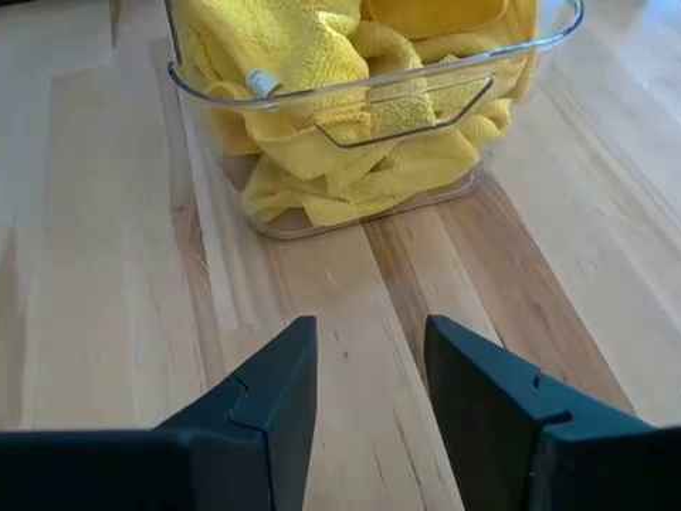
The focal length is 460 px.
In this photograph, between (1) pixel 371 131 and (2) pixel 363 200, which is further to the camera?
(2) pixel 363 200

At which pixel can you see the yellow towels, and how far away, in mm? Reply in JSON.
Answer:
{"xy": [339, 71], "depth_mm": 178}

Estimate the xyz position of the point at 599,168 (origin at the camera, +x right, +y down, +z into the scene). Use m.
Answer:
(0.159, -0.054, 0.284)

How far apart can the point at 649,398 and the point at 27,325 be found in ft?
1.000

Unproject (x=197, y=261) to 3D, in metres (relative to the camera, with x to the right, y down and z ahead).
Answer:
(-0.078, 0.003, 0.251)

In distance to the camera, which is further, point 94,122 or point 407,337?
point 94,122

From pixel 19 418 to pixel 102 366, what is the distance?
0.041m

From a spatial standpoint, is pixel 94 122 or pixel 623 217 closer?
pixel 623 217

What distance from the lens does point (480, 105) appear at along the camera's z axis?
8.53 inches

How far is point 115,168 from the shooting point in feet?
0.938

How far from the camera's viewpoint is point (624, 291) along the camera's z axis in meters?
0.242

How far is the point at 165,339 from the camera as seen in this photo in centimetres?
22.8

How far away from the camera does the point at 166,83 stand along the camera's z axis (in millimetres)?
326

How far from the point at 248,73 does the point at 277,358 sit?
0.470 feet

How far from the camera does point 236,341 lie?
8.98 inches

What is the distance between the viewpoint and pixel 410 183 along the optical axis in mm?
240

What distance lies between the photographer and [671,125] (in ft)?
0.995

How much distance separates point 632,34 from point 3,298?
0.459 m
